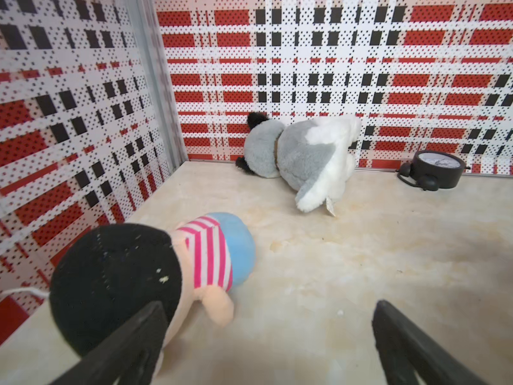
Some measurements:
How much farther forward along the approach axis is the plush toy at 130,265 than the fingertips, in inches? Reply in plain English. Counting only the direction the gripper points, the plush toy at 130,265 is ahead of the jaw tips by 2.5 in.
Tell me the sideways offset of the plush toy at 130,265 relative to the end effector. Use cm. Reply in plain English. Centering the tool tip on the plush toy at 130,265 calls for a sideways translation of 10.7 cm to the left.
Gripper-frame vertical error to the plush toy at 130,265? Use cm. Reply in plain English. For the arm to point straight at the plush toy at 130,265, its up/down shift in the gripper frame is 3.7 cm down.
